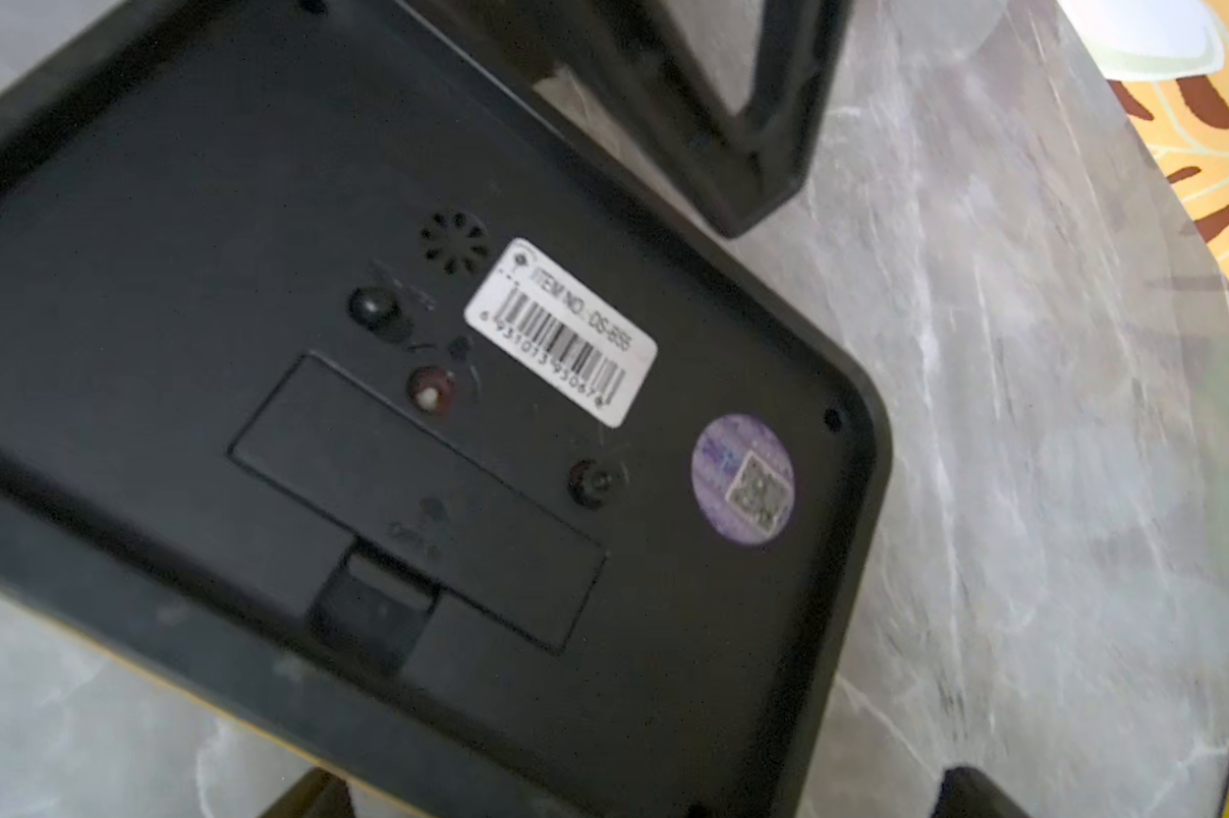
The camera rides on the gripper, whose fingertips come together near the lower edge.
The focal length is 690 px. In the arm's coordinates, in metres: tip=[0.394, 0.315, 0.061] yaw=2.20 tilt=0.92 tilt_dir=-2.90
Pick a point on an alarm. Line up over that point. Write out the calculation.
Alarm: pixel (326, 399)
Going straight down, the gripper lands at: (612, 793)
Offset right in the picture: about -0.048 m
Offset up in the picture: about 0.051 m
Picture right, in the arm's axes = (cos(yaw), sin(yaw)) = (cos(2.20), sin(2.20)) = (-0.589, 0.808)
Picture up, in the arm's axes = (-sin(yaw), cos(yaw)) = (-0.808, -0.589)
Move = offset right * picture right + offset up * picture up = -0.048 * (-0.589, 0.808) + 0.051 * (-0.808, -0.589) = (-0.013, -0.069) m
New position = tip + move = (0.394, 0.315) + (-0.013, -0.069) = (0.381, 0.246) m
Distance to move = sqrt((-0.013)^2 + (-0.069)^2) = 0.070 m
Already lined up (within 0.02 m)? 0.070 >= 0.02, so no
